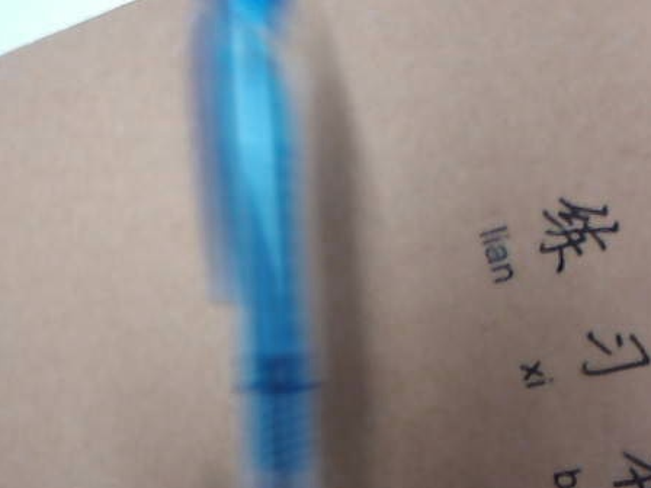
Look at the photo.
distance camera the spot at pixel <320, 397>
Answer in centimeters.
12.5 centimeters from the camera.
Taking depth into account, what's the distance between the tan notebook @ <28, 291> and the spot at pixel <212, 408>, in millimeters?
~48 millimeters
